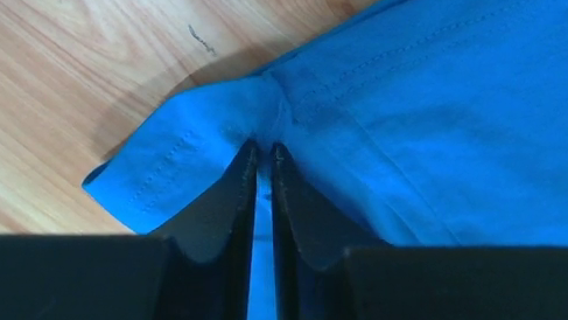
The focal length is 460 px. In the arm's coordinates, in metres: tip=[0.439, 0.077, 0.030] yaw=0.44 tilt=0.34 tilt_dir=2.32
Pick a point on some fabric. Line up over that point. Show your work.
Fabric: at (462, 113)
Where the gripper would land: (268, 127)
Offset right in the picture ≈ 0.063 m
Offset up in the picture ≈ 0.014 m
Picture right, in the arm's axes = (cos(yaw), sin(yaw)) = (cos(0.44), sin(0.44)) = (0.905, 0.426)
Picture up, in the arm's axes = (-sin(yaw), cos(yaw)) = (-0.426, 0.905)
Move = offset right · picture right + offset up · picture up = 0.063 · (0.905, 0.426) + 0.014 · (-0.426, 0.905) = (0.051, 0.040) m
Target = tip + move = (0.439, 0.077) + (0.051, 0.040) = (0.490, 0.117) m
Distance to move = √(0.051² + 0.040²) = 0.065 m
Already lined up (within 0.02 m)? 0.065 ≥ 0.02, so no
